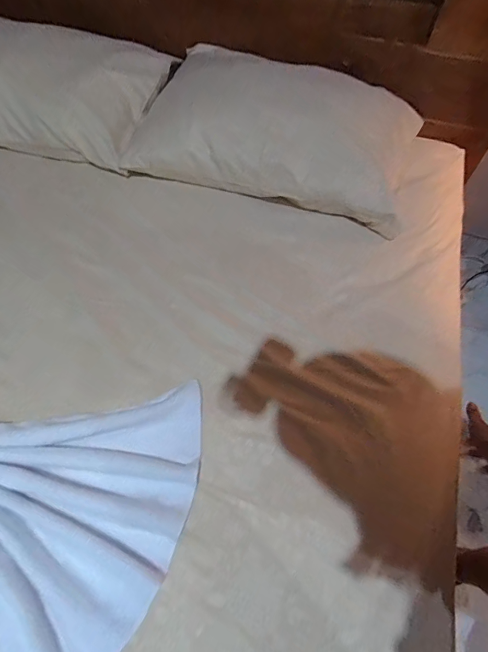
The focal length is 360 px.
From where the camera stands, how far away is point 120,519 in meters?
0.515

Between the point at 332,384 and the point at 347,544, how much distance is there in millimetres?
237

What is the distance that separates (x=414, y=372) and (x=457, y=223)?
1.297 feet

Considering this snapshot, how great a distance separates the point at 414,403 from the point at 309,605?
1.124 feet

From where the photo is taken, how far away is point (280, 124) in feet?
2.440

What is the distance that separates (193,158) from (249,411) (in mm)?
553

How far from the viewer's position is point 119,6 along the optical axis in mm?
1074

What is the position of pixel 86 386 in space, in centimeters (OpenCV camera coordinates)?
(-27.4, 10.5, 63.1)

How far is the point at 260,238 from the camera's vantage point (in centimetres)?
75.7

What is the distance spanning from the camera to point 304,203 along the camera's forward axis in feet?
2.585

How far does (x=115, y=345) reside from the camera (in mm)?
663

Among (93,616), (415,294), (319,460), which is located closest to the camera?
(93,616)

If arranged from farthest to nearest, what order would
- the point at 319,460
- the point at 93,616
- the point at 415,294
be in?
the point at 415,294 > the point at 319,460 > the point at 93,616

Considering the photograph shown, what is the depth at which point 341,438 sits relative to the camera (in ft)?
1.938

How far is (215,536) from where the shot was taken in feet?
1.698

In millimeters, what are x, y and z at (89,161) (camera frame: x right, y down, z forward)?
(-368, -390, 860)

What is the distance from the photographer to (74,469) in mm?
540

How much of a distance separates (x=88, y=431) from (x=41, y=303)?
30.0 centimetres

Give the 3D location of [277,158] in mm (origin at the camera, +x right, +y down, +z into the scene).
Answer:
(69, -347, 750)

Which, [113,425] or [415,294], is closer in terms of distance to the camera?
[113,425]

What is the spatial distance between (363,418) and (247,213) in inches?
18.65

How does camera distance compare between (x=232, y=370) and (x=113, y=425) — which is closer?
(x=113, y=425)

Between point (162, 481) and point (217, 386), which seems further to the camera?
point (217, 386)
